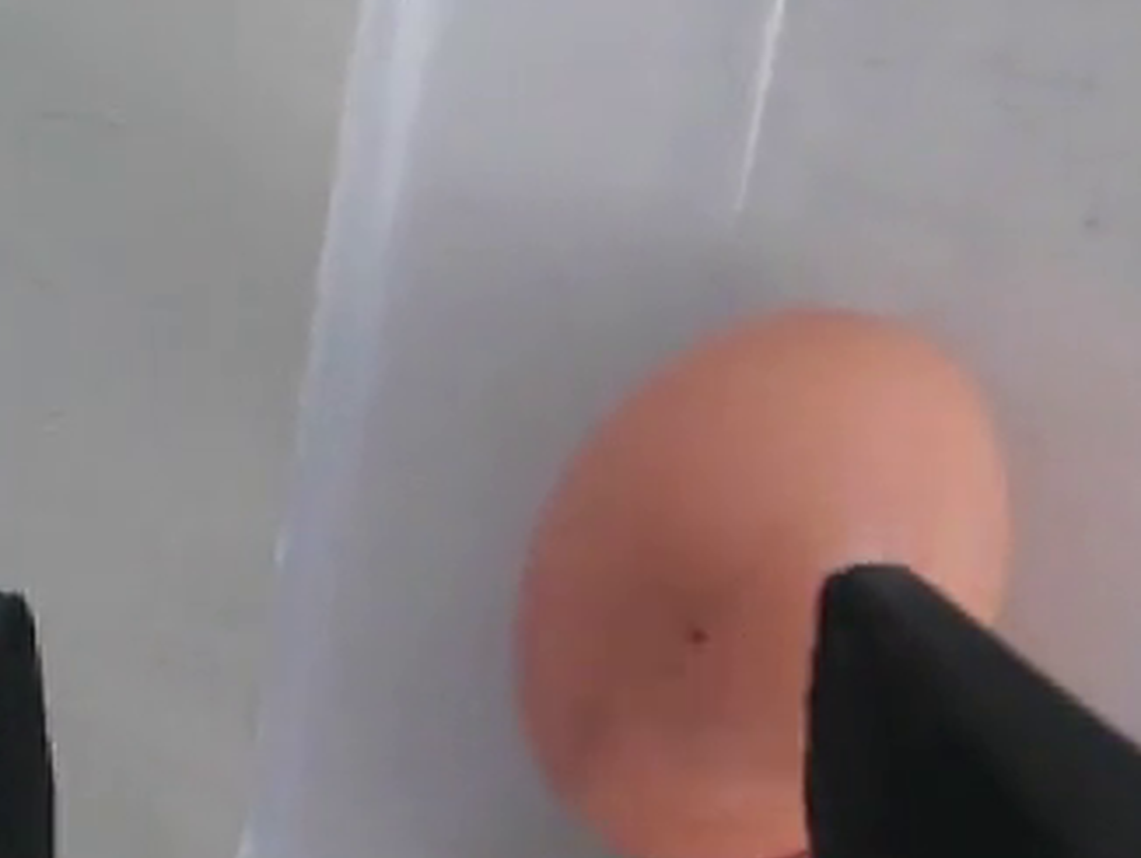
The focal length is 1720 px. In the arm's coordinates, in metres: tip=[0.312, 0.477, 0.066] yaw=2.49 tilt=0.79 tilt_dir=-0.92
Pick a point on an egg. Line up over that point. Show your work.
Egg: at (813, 443)
Spot straight below the gripper: (767, 549)
Gap right in the picture ≈ 0.001 m
Gap up in the picture ≈ 0.009 m
Picture right, in the arm's axes = (cos(yaw), sin(yaw)) = (cos(2.49), sin(2.49)) = (-0.795, 0.606)
Picture up, in the arm's axes = (-sin(yaw), cos(yaw)) = (-0.606, -0.795)
Move = gap right · picture right + gap up · picture up = 0.001 · (-0.795, 0.606) + 0.009 · (-0.606, -0.795) = (-0.006, -0.007) m
Target = tip + move = (0.312, 0.477) + (-0.006, -0.007) = (0.306, 0.470) m
Length of the move = √((-0.006)² + (-0.007)²) = 0.009 m
Already lined up (within 0.02 m)? 0.009 < 0.02, so yes
